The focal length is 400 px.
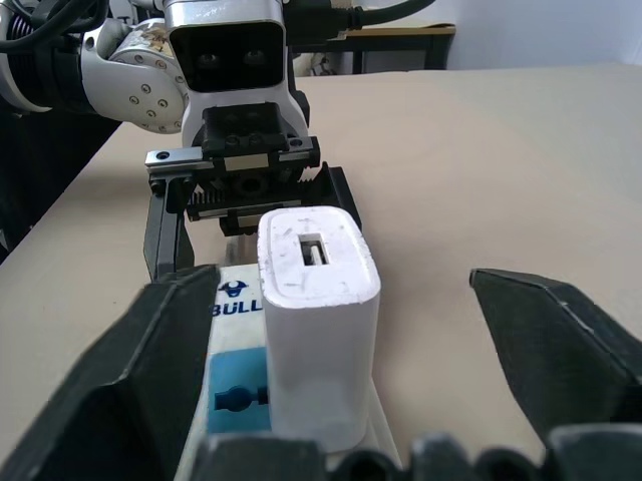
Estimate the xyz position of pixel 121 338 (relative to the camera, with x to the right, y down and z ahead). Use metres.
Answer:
(-0.030, 0.015, 0.062)

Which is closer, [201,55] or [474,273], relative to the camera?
[474,273]

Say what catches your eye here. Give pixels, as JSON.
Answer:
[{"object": "white charger", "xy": [319, 325]}]

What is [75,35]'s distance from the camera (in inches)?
8.98

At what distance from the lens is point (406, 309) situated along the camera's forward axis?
166 mm

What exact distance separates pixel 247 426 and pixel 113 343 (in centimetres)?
4.9

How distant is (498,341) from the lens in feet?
0.298

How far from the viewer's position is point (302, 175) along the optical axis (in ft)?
0.602

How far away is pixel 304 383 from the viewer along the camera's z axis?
84 mm

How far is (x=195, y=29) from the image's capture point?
0.132m

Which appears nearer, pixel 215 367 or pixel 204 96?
pixel 215 367

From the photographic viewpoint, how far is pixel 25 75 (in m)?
0.239

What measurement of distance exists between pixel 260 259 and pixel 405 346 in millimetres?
91

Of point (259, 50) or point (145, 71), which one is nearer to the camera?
point (259, 50)

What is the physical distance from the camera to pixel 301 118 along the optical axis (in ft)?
0.579

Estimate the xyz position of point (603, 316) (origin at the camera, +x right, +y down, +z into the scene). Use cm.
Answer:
(4.8, 1.3, 6.6)

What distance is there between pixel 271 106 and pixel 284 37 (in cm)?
3.1

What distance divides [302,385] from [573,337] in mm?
52
